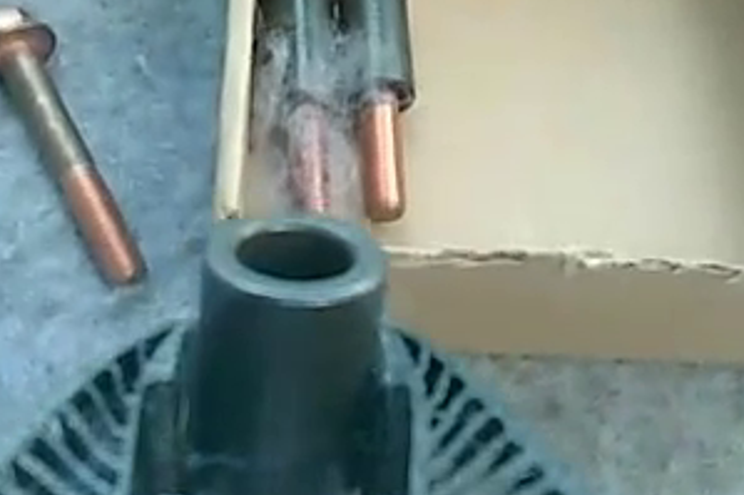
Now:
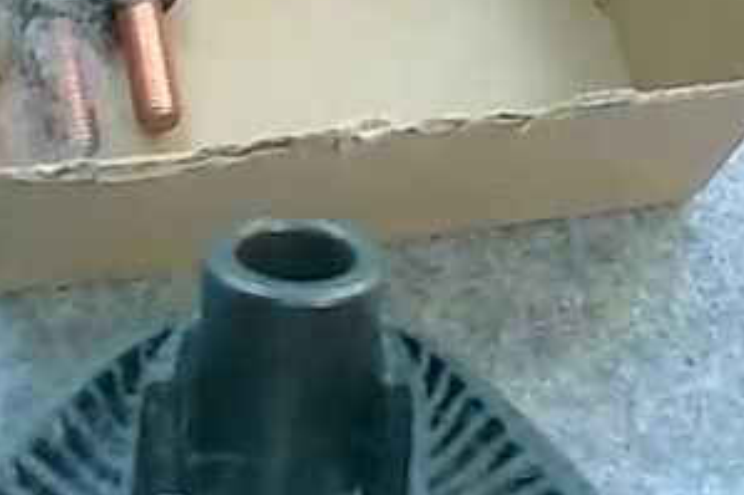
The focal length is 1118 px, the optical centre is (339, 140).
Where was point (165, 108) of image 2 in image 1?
[392, 202]
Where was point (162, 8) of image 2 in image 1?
[398, 111]
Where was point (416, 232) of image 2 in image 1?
[602, 354]
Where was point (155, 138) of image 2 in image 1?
[377, 226]
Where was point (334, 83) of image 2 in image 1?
[541, 203]
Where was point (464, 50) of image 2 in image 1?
[663, 193]
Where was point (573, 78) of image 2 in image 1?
out of view
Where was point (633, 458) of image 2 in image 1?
out of view
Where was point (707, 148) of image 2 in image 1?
out of view
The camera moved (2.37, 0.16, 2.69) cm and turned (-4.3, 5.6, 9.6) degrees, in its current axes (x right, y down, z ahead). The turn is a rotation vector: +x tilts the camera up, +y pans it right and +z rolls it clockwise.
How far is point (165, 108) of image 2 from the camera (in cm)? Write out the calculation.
In image 1: (392, 202)
Lens distortion: small
With the camera's turn undone = (392, 202) rotated by (4.3, -5.6, -9.6) degrees = (286, 118)
Parallax in x = 286 - 165 = 121 px
Pixels from centre = 286 - 339 = -53 px
Depth = (focal length · move right - pixels from centre · move ahead) / parallax = (1118 · 2.37 - (-53) · 2.69) / 121 = (2649.66 - (-142.57)) / 121 = 2792.23 / 121 = 23.1 cm
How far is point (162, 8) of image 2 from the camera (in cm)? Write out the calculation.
In image 1: (398, 111)
Lens distortion: small
With the camera's turn undone = (398, 111) rotated by (4.3, -5.6, -9.6) degrees = (276, 27)
Parallax in x = 276 - 162 = 114 px
Pixels from centre = 276 - 339 = -63 px
Depth = (focal length · move right - pixels from centre · move ahead) / parallax = (1118 · 2.37 - (-63) · 2.69) / 114 = (2649.66 - (-169.47)) / 114 = 2819.13 / 114 = 24.7 cm
